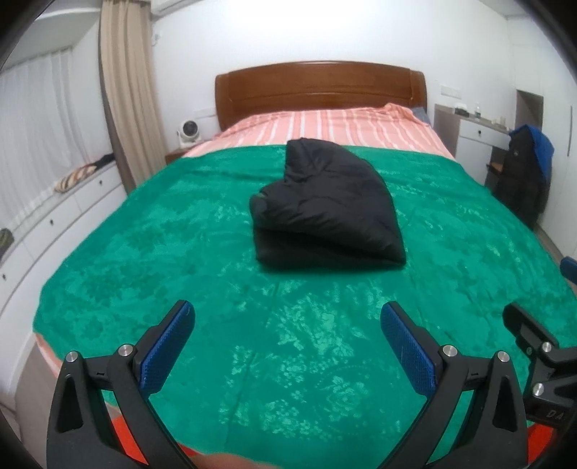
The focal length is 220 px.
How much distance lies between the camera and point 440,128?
1.491 m

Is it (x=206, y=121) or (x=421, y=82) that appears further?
(x=206, y=121)

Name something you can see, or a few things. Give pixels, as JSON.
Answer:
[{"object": "folded black jacket", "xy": [324, 213]}]

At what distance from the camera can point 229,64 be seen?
60.71 inches

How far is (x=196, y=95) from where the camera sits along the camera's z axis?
1739mm

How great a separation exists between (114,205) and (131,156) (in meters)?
0.494

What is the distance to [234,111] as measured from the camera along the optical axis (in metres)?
1.746

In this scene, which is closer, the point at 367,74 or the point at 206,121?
the point at 367,74

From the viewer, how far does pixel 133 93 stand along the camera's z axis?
1.327 meters

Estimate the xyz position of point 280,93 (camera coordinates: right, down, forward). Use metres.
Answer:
(-0.092, -1.229, 1.593)

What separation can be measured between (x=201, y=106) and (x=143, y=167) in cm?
83.0

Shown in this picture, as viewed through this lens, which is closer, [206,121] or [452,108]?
[452,108]

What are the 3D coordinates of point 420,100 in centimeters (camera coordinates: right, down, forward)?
(110.1, -118.7, 138.9)

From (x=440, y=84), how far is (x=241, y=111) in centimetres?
180.7

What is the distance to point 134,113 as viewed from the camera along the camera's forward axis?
1459 mm

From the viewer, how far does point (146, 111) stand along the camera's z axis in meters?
1.556

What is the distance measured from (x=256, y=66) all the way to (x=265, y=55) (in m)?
0.138

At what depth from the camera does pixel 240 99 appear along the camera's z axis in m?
1.676
